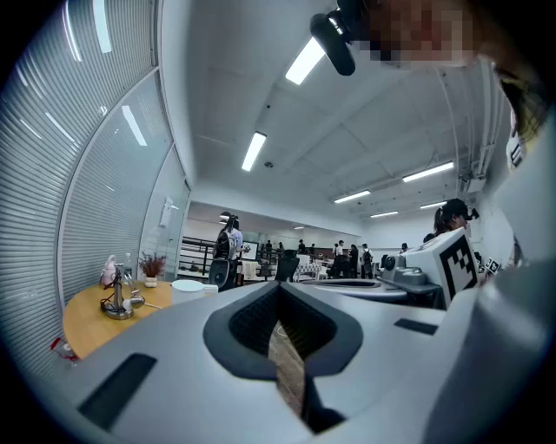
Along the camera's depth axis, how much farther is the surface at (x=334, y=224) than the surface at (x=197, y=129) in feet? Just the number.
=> 11.8
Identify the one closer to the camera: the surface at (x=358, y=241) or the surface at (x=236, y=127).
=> surface at (x=236, y=127)
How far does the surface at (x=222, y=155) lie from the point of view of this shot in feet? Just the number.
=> 11.1
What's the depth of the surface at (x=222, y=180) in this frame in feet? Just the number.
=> 11.9
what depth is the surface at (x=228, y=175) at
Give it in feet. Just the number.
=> 12.1
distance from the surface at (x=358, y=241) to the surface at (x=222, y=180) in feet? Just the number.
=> 20.2
